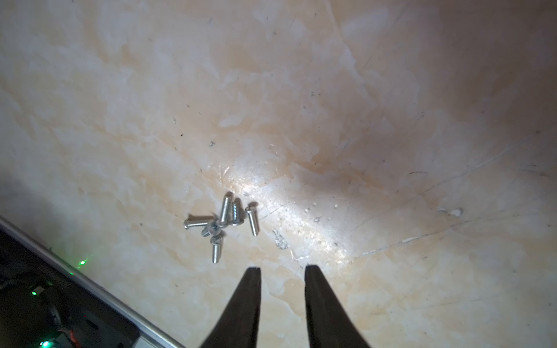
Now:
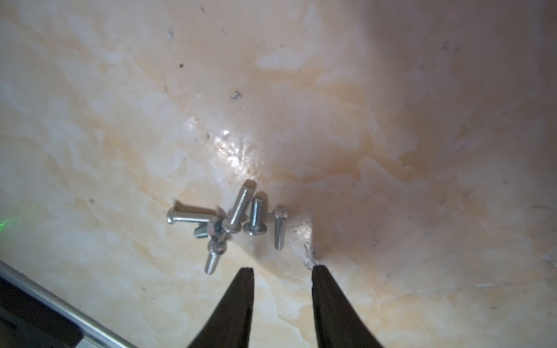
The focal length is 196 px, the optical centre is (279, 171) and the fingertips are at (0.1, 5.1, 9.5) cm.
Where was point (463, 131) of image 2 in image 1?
[342, 135]
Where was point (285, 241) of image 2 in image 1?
[259, 230]
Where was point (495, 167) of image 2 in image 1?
[372, 152]
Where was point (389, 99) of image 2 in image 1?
[293, 127]
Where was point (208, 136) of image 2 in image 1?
[201, 169]
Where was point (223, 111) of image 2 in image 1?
[206, 154]
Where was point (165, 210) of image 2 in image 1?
[183, 222]
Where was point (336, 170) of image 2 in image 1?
[277, 174]
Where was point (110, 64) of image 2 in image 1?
[147, 142]
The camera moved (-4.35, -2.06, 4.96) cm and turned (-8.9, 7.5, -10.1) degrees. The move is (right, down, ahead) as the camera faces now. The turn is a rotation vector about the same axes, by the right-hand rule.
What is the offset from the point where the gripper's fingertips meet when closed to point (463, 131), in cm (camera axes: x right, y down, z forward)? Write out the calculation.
In image 1: (342, 135)
Lens distortion: small
With the camera's turn undone = (342, 135) rotated by (8.9, -7.5, 10.1) degrees = (324, 114)
Shift in x = 324 - 463 = -139 px
Pixels from centre = 324 - 279 = 45 px
Depth = (focal length * move right - pixels from centre * move ahead) / shift = (196 * (-4.35) - 45 * 4.96) / (-139) = (-852.6 - 223.2) / (-139) = -1075.8 / (-139) = 7.7 cm
Right of the camera = (x - centre x) * depth / focal length = (463 - 279) * 7.7 / 196 = 7.2 cm
Down from the camera = (y - centre y) * depth / focal length = (131 - 171) * 7.7 / 196 = -1.6 cm
From the fingertips = (right, down, depth) - fingertips = (7.2, -1.6, 7.7) - (0.1, 5.1, 9.5) = (7.1, -6.7, -1.8) cm
Is that point where the fingertips would close? no
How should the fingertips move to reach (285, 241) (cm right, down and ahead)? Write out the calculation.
In image 1: (259, 230)
Lens distortion: small
With the camera's turn undone = (259, 230) rotated by (8.9, -7.5, 10.1) degrees = (226, 193)
Shift in x = 226 - 285 = -59 px
Pixels from centre = 226 - 279 = -53 px
Depth = (focal length * move right - pixels from centre * move ahead) / shift = (196 * (-4.35) - (-53) * 4.96) / (-59) = (-852.6 - (-262.88)) / (-59) = -589.72 / (-59) = 10.0 cm
Right of the camera: about 0.3 cm
Down from the camera: about 3.3 cm
From the fingertips = (right, down, depth) - fingertips = (0.3, 3.3, 10.0) - (0.1, 5.1, 9.5) = (0.2, -1.8, 0.5) cm
Is that point where the fingertips would close? maybe
